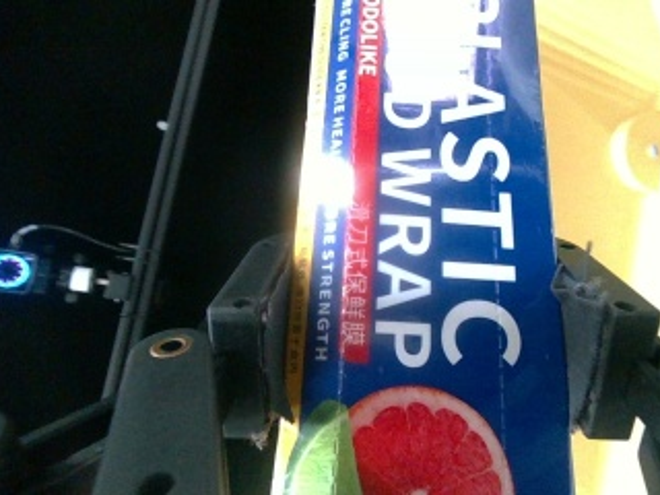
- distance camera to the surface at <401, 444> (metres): 0.066
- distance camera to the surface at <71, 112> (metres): 0.822
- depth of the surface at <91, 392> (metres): 0.849
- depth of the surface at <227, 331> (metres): 0.069
